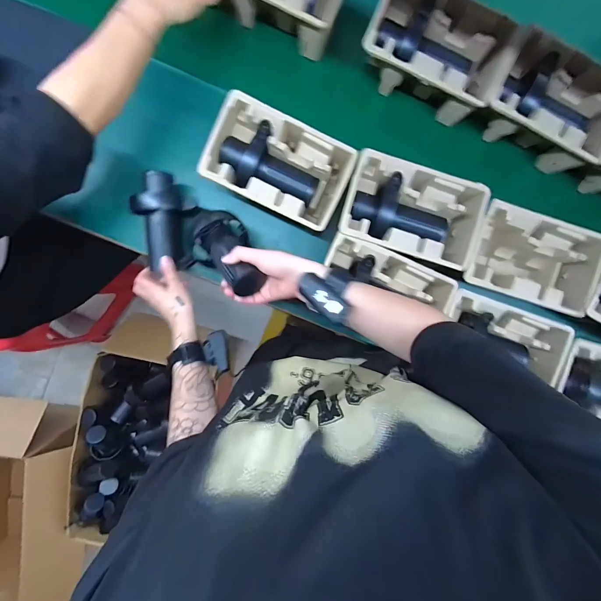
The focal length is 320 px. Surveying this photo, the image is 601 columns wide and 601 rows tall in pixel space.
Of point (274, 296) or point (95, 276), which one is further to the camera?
point (95, 276)

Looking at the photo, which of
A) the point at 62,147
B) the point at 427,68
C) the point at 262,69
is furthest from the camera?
the point at 262,69

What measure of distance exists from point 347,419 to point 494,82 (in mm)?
600

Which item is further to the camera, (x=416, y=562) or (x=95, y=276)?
(x=95, y=276)

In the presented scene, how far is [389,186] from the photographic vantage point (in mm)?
531

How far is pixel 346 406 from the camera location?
0.909 ft

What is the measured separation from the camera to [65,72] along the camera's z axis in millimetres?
429

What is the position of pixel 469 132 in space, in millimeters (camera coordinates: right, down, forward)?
(347, -345, 647)

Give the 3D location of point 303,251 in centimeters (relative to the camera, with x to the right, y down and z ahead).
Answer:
(0.6, -9.4, 60.3)

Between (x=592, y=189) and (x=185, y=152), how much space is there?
0.827 metres

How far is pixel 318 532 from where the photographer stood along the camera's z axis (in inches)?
6.76

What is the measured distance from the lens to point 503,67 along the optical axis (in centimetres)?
51.4

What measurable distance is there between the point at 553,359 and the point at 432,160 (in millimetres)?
492

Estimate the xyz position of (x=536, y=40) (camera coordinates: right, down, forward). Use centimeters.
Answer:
(39.7, -43.7, 53.1)

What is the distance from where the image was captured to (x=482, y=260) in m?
0.636

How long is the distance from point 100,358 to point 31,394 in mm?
686

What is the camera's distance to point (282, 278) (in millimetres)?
444

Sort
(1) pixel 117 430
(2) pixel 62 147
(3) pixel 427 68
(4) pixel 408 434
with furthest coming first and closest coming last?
(1) pixel 117 430 → (3) pixel 427 68 → (2) pixel 62 147 → (4) pixel 408 434

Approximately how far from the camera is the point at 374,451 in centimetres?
21.5

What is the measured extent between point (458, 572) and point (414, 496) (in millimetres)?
38

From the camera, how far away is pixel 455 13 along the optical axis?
51.0cm

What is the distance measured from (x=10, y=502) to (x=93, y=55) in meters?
1.806

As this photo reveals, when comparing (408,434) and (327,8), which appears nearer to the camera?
(408,434)
